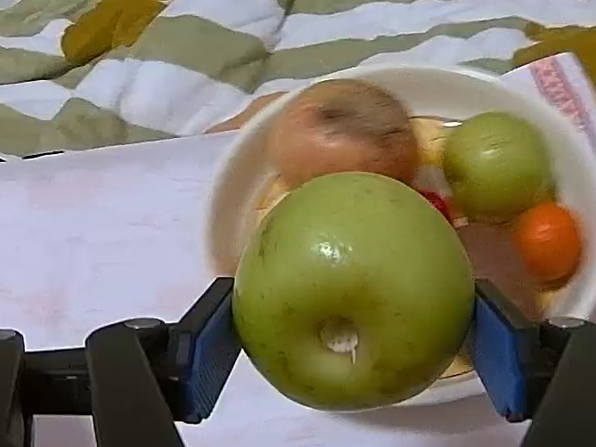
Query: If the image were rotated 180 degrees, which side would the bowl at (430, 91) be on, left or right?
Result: left
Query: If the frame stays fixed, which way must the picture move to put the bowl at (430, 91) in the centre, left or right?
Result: left
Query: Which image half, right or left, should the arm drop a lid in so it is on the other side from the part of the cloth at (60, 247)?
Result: right
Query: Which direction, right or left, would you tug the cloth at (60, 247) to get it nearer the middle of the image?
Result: right
